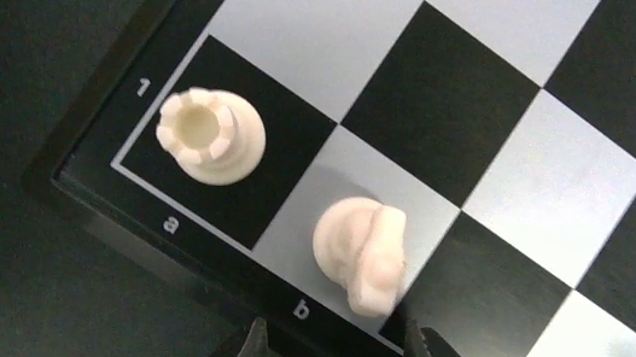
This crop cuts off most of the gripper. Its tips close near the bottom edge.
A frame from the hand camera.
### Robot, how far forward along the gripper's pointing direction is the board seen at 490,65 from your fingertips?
3.0 centimeters more.

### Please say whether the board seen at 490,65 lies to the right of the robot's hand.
Yes.

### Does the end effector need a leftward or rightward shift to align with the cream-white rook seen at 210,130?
I'm going with left.

